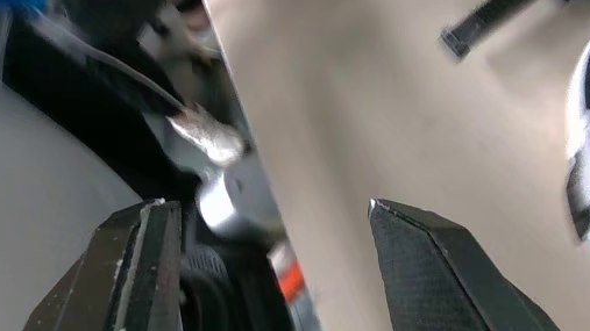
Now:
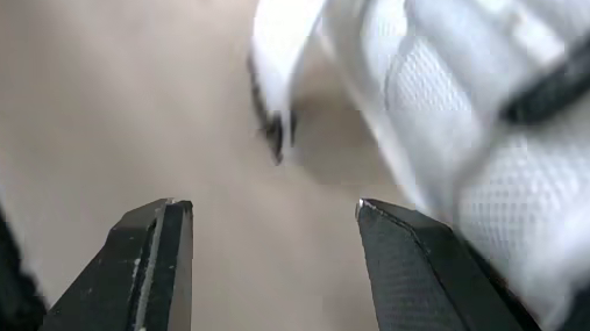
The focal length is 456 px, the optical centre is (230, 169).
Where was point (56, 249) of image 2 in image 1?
[340, 311]
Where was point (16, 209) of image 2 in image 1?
[312, 274]
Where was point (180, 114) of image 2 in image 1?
hidden
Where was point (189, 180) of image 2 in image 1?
hidden
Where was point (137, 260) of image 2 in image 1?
on the gripper
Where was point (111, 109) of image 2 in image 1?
hidden
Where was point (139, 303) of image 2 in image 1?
on the gripper
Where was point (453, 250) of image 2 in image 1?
on the gripper
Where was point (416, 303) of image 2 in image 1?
on the gripper
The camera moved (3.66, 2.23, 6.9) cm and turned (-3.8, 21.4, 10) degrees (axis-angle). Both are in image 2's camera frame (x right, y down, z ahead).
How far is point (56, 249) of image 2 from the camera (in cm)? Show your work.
Match in image 1: (340, 311)
Lens distortion: small
Corrected for the turn = (340, 311) rotated by (3.8, -21.4, -10) degrees = (187, 269)
Parallax in x = 187 - 56 = 131 px
Pixels from centre = 187 - 230 = -43 px
Depth = (focal length * move right - pixels from centre * move ahead) / parallax = (456 * 3.66 - (-43) * 6.9) / 131 = (1668.96 - (-296.7)) / 131 = 1965.66 / 131 = 15.0 cm
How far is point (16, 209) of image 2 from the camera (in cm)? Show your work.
Match in image 1: (312, 274)
Lens distortion: small
Corrected for the turn = (312, 274) rotated by (3.8, -21.4, -10) degrees = (155, 241)
Parallax in x = 155 - 16 = 139 px
Pixels from centre = 155 - 230 = -75 px
Depth = (focal length * move right - pixels from centre * move ahead) / parallax = (456 * 3.66 - (-75) * 6.9) / 139 = (1668.96 - (-517.5)) / 139 = 2186.46 / 139 = 15.7 cm
